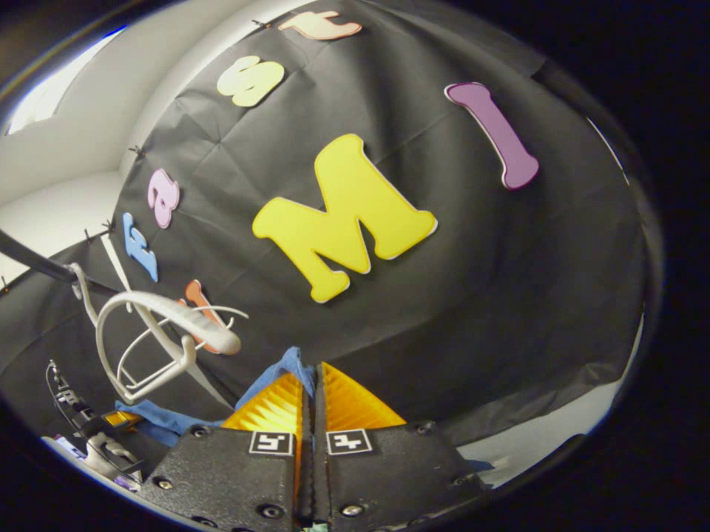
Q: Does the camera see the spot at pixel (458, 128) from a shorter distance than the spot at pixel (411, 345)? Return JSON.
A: {"result": true}
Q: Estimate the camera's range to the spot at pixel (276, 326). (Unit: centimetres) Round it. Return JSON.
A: {"result_cm": 58}
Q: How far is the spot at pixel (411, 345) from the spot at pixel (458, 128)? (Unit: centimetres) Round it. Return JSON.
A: {"result_cm": 53}
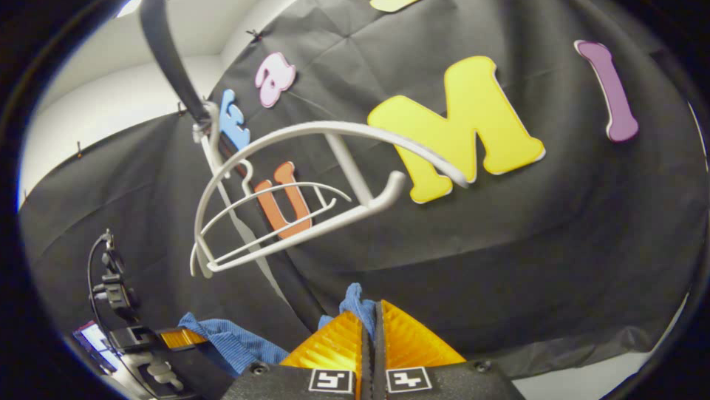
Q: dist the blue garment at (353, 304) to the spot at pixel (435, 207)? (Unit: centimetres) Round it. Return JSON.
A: {"result_cm": 44}
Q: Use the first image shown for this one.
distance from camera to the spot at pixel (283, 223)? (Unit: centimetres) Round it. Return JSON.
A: {"result_cm": 50}
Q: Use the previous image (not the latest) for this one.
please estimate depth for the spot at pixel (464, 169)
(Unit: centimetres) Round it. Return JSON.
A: {"result_cm": 38}
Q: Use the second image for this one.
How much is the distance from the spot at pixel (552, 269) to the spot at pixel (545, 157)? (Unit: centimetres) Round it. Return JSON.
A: {"result_cm": 30}
